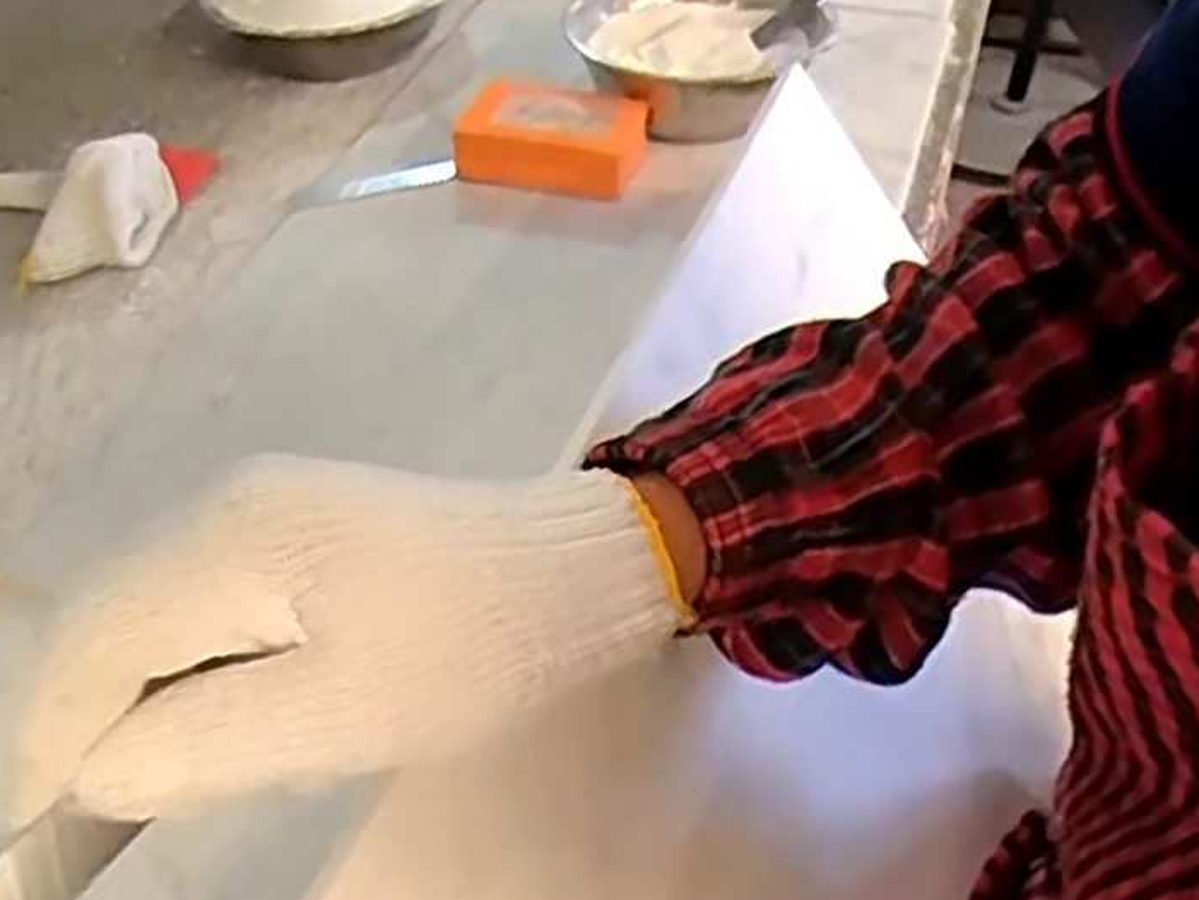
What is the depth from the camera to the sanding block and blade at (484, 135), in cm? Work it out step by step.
Edge pixels: (344, 184), (628, 184)
Actual size parallel to the image plane ~ 15.5 cm
Size in pixels = 628 - 344 = 284 px
Focal length ~ 1240 px
Depth = focal length * actual size / size in pixels = 1240 * 15.5 / 284 = 67.7 cm
